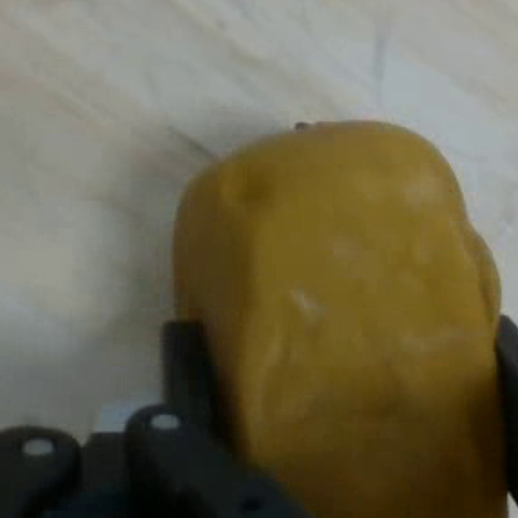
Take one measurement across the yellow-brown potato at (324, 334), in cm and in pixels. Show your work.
Real span: about 4.5 cm
Edges: (209, 339), (495, 329)
Apparent span = sqrt((495 - 209)^2 + (339 - 329)^2) = 286 px
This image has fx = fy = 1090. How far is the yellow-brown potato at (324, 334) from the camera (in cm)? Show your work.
Depth = focal length * real span / apparent span = 1090 * 4.5 / 286 = 17.2 cm
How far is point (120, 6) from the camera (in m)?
0.232
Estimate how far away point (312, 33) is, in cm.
24.3
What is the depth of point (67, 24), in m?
0.228
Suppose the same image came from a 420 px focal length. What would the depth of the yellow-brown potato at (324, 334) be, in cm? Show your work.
Depth = focal length * real span / apparent span = 420 * 4.5 / 286 = 6.6 cm
